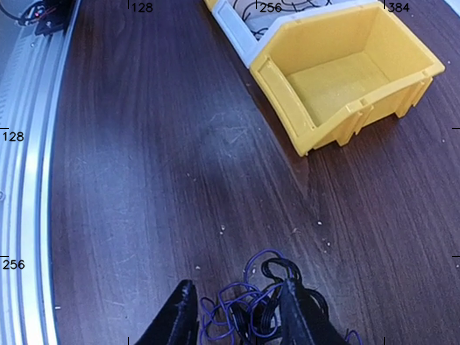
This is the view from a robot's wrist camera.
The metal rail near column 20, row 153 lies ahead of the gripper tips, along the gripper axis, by 8.4 in.
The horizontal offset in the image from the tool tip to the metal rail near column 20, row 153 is 10.9 in left.
